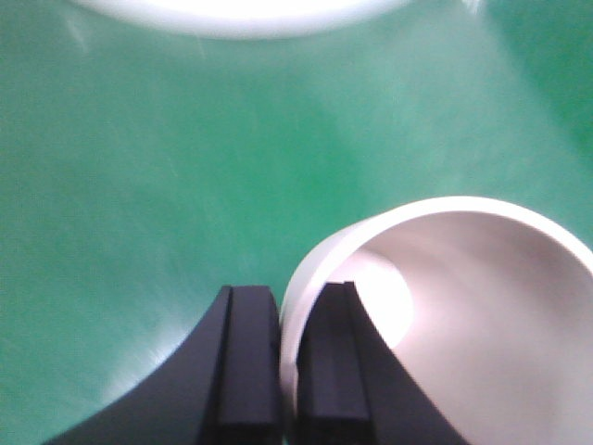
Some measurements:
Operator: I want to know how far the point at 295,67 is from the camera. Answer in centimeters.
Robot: 35.7 centimeters
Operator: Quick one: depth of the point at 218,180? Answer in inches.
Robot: 12.7 inches
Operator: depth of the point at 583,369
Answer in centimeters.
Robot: 11.7 centimeters
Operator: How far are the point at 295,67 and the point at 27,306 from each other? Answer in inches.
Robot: 9.8 inches
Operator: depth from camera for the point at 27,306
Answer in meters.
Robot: 0.284 meters
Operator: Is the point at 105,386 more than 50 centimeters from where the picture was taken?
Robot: no
